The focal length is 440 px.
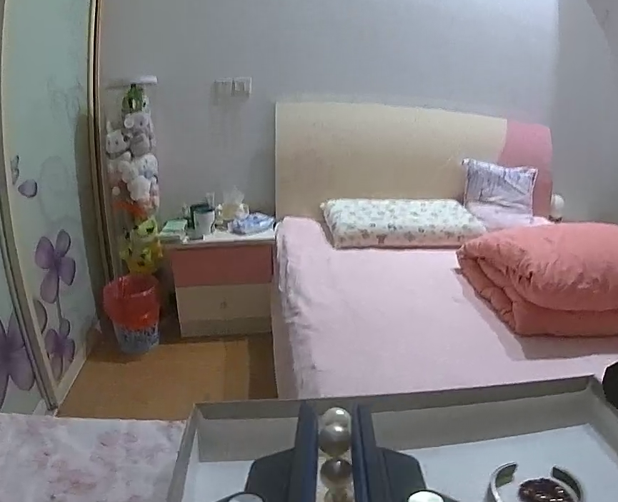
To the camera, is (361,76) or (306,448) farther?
(361,76)

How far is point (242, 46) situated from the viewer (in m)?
1.897

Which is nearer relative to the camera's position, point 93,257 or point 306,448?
point 306,448

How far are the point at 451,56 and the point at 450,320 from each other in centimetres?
148.7

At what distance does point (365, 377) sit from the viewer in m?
0.901

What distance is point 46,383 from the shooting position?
1.322 meters

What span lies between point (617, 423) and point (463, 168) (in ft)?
6.434

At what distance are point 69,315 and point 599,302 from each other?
1.876 meters

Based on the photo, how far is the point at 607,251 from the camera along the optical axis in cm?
105.2

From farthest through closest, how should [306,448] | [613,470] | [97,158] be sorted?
1. [97,158]
2. [613,470]
3. [306,448]

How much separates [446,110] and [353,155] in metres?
0.544

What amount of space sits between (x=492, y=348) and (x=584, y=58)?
2.079m

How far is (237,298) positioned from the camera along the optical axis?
73.26 inches

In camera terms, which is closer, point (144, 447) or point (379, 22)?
point (144, 447)

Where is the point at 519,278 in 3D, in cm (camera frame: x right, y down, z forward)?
(56.7, 6.1, 109.0)

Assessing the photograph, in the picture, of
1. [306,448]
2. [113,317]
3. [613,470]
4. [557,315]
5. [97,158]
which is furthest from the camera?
[97,158]

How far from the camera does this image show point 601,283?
3.217 ft

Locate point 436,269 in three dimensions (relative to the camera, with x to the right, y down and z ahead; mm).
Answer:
(447, 59, 1497)

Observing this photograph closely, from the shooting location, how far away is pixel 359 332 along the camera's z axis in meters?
1.082

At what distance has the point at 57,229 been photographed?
1540 mm

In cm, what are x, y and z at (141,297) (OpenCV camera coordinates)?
(-69.1, 17.5, 171.5)

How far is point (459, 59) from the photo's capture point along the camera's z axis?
199.3cm

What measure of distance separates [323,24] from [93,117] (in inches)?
45.39
